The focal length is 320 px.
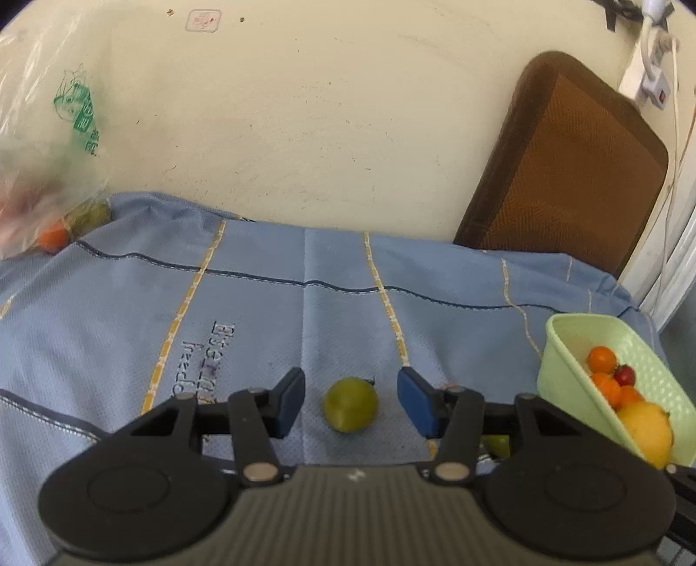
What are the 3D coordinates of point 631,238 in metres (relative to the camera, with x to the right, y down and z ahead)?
(0.482, -0.107, 0.406)

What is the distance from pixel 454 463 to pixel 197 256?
26.9 cm

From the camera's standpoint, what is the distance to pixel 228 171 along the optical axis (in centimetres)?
29.8

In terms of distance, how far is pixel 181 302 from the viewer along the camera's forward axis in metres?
0.210

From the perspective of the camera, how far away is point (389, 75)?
0.845 feet

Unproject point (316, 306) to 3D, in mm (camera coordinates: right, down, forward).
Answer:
(-31, 5, 246)

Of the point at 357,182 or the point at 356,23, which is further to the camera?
the point at 357,182

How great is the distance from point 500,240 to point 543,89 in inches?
7.74

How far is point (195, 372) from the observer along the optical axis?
167 mm

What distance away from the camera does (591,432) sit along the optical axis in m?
0.062

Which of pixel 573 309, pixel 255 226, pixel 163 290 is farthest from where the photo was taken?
pixel 573 309

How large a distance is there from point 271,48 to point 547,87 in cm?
28.2

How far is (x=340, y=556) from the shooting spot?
3.9 centimetres

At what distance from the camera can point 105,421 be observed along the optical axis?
12.0 cm

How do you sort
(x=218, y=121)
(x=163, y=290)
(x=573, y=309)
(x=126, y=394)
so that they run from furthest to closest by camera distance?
(x=573, y=309), (x=218, y=121), (x=163, y=290), (x=126, y=394)

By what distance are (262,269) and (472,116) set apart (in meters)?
0.265

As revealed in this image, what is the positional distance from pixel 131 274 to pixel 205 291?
69mm

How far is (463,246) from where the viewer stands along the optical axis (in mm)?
378

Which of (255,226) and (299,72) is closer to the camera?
(299,72)

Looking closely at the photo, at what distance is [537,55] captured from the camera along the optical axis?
0.225 m

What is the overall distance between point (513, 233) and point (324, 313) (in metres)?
0.274

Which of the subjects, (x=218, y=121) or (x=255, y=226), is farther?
(x=255, y=226)

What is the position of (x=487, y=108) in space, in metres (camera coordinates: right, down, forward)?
(0.140, -0.204, 0.283)
